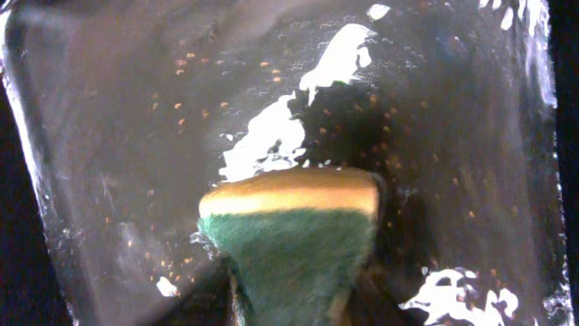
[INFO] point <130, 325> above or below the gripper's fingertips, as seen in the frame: Below
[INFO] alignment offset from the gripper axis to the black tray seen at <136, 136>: Left: 0.06 meters / up: 0.03 meters
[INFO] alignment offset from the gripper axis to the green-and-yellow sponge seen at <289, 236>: Right: 0.00 meters / up: 0.02 meters
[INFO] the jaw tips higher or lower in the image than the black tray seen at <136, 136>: Lower
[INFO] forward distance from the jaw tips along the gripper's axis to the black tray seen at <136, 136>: 0.03 meters
